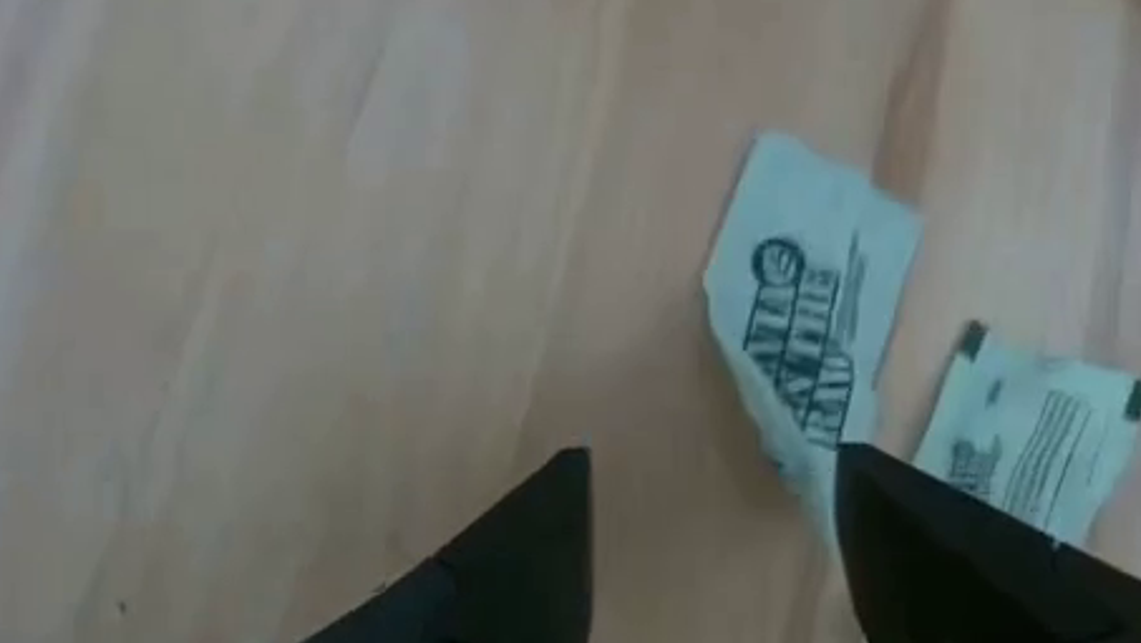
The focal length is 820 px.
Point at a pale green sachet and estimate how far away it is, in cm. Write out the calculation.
Position in the image: (1026, 445)
Edges: (939, 399), (1123, 468)
Span in pixels = √((1123 − 939)² + (468 − 399)²) = 197 px
Real span ≈ 3.3 cm
Distance = focal length × real span / span in pixels = 820 × 3.3 / 197 = 13.7 cm
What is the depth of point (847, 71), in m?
0.14
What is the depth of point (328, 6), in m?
0.12
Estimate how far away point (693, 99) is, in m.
0.13
